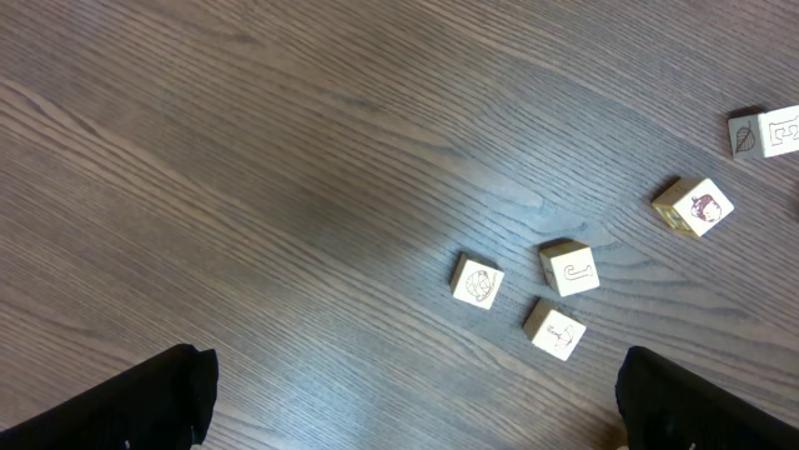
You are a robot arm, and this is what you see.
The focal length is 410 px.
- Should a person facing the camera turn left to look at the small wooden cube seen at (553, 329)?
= yes
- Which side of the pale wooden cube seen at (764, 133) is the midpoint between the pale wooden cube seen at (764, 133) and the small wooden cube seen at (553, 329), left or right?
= left
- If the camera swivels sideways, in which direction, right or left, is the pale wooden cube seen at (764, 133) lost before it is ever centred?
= left
